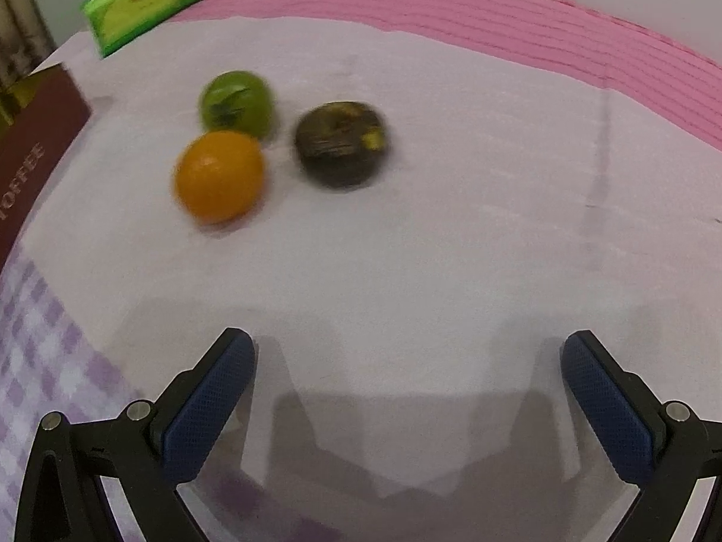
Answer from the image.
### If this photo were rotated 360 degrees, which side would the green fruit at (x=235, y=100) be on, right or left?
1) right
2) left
2

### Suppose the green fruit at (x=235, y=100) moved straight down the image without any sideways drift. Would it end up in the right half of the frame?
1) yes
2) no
2

